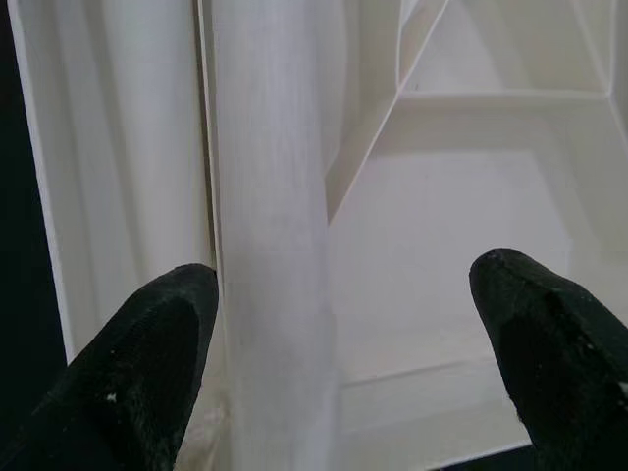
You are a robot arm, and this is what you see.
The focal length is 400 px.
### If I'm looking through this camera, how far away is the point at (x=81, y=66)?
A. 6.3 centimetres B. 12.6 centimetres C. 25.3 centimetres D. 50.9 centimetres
B. 12.6 centimetres

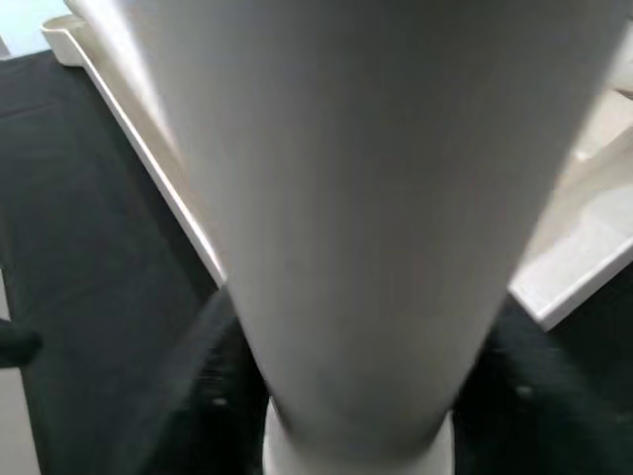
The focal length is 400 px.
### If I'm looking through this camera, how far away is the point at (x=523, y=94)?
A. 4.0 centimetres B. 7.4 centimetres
A. 4.0 centimetres

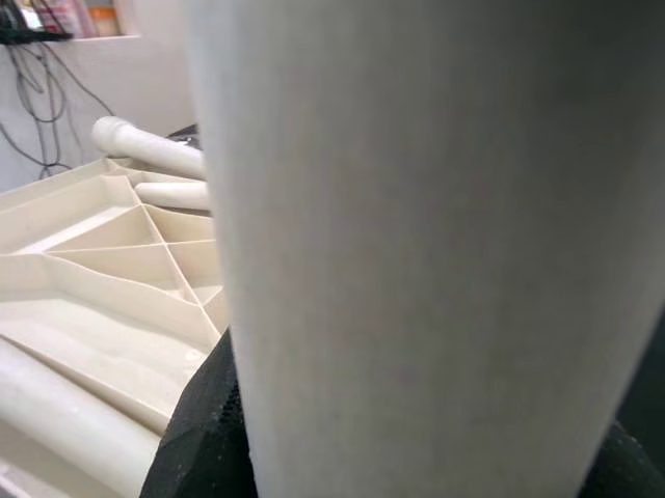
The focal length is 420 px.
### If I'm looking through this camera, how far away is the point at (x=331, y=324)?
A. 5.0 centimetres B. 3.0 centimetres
A. 5.0 centimetres

